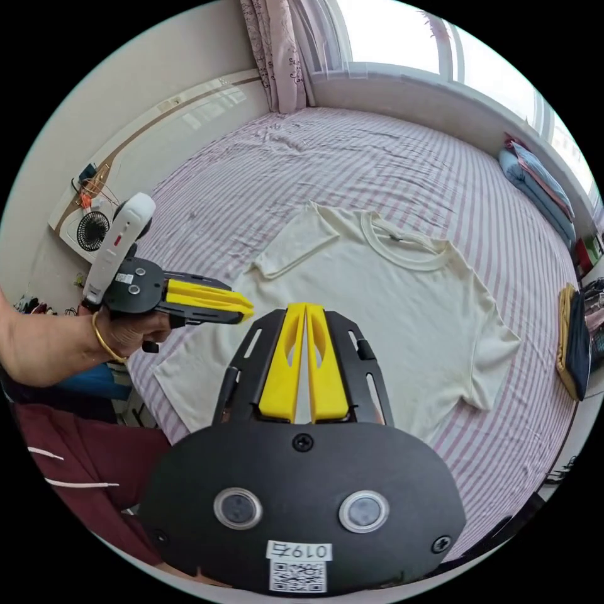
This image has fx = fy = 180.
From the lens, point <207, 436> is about 4.2 centimetres away.
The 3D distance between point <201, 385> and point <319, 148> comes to 93.0 centimetres.
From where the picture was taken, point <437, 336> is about 25.9 centimetres away.
